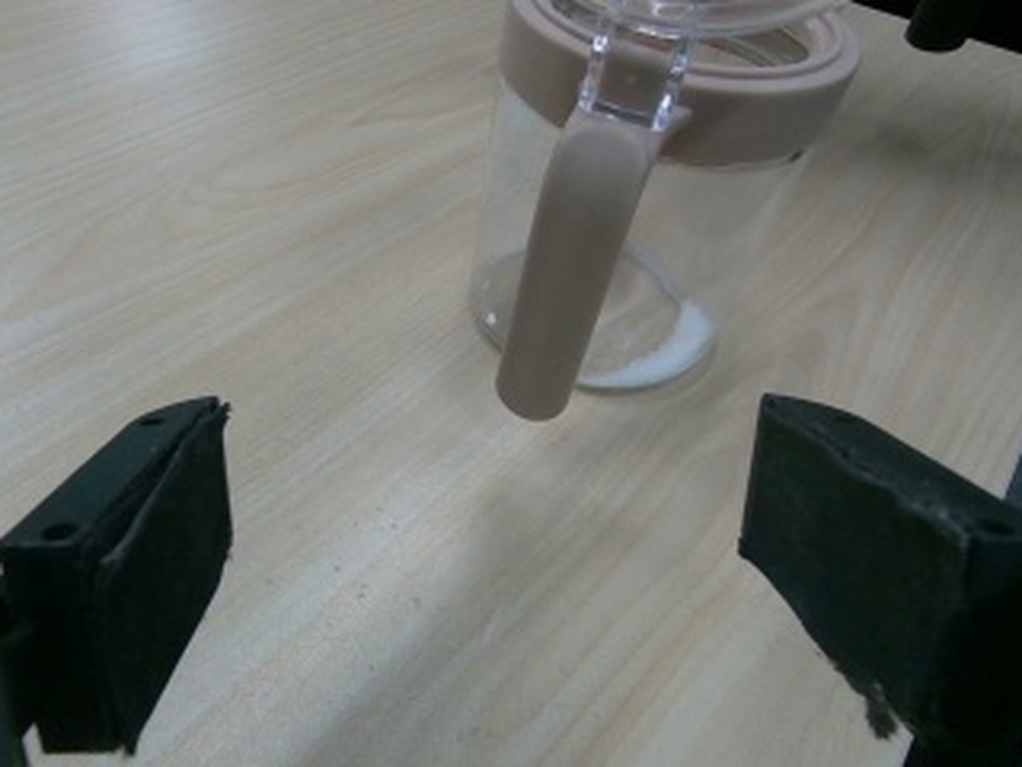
the beige handle at x=605, y=151 span across (inches):
0.7
the beige handle at x=605, y=151 distance from viewpoint (inches):
4.9
